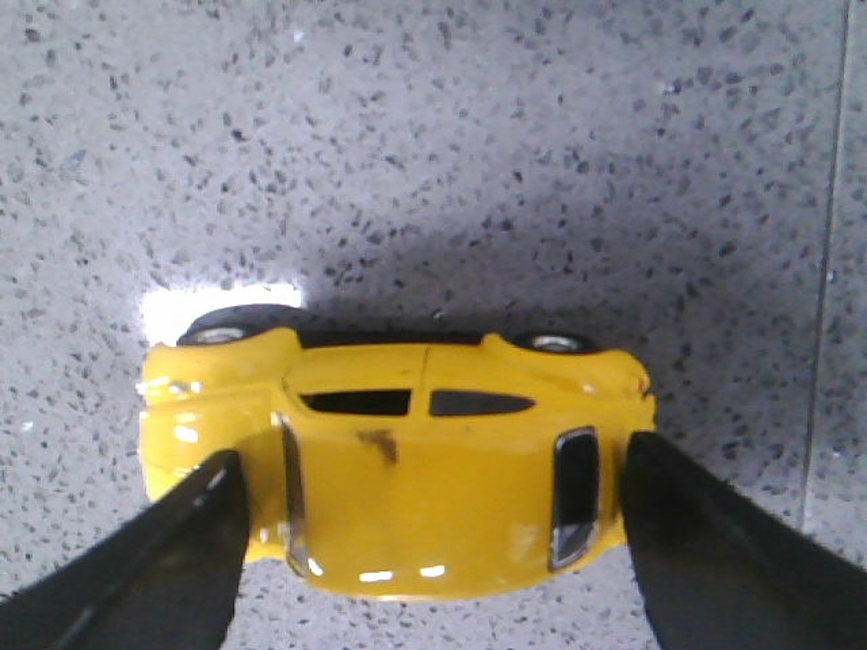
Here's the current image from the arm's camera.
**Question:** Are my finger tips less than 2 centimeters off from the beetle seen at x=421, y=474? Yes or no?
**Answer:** yes

